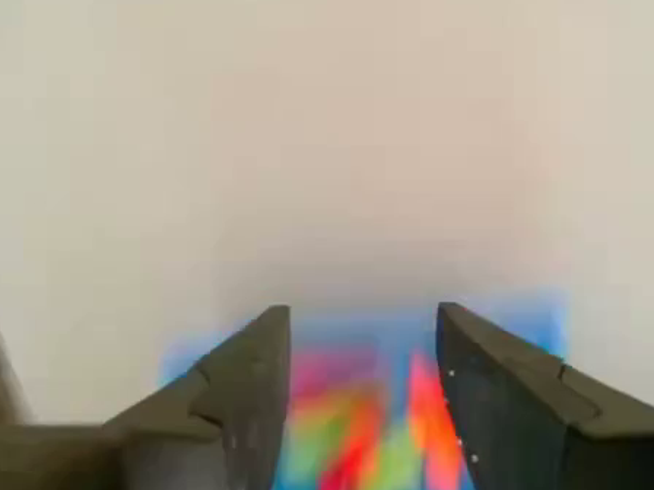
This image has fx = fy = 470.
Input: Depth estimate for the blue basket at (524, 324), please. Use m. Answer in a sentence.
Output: Measured from the camera, the blue basket at (524, 324) is 0.227 meters away.
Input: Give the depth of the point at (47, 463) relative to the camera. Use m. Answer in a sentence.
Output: In this image, the depth of the point at (47, 463) is roughly 0.036 meters.
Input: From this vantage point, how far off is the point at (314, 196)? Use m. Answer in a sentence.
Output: In camera coordinates, the point at (314, 196) has a depth of 0.215 meters.
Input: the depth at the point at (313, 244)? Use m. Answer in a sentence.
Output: Relative to the camera, the point at (313, 244) sits at a depth of 0.218 meters.
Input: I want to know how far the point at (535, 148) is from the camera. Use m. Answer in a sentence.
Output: From the look of it, the point at (535, 148) is 0.216 meters from the camera.
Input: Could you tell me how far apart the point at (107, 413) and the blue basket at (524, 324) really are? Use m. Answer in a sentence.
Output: The vector from the point at (107, 413) to the blue basket at (524, 324) has a length of 0.204 meters.
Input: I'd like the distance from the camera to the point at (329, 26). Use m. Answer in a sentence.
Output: The estimated depth of the point at (329, 26) from the camera is 0.206 meters.
